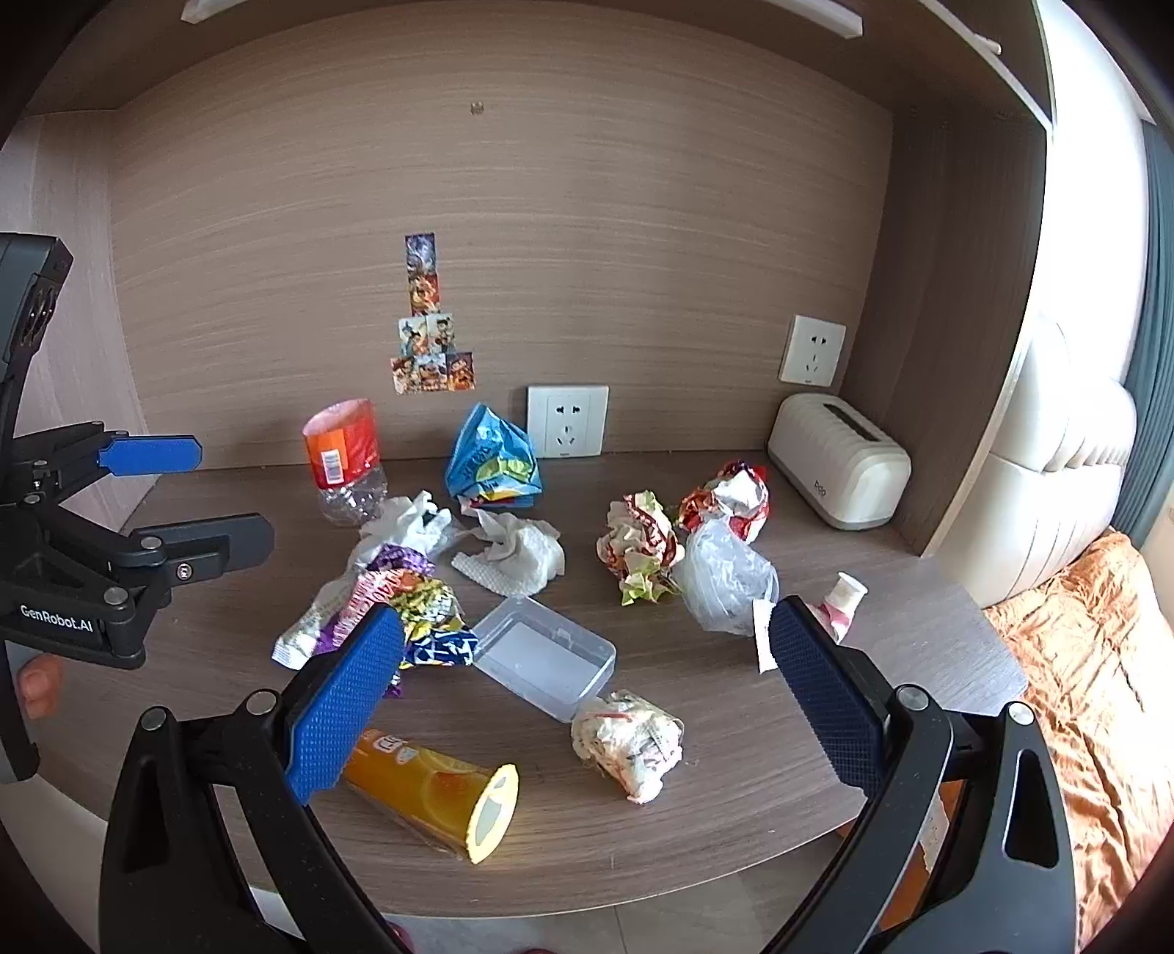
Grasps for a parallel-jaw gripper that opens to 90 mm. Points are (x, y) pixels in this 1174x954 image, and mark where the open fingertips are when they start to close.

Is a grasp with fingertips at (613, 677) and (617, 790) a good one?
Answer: No

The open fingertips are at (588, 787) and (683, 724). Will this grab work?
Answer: Yes

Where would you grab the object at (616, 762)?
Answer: [[560, 718], [690, 768]]

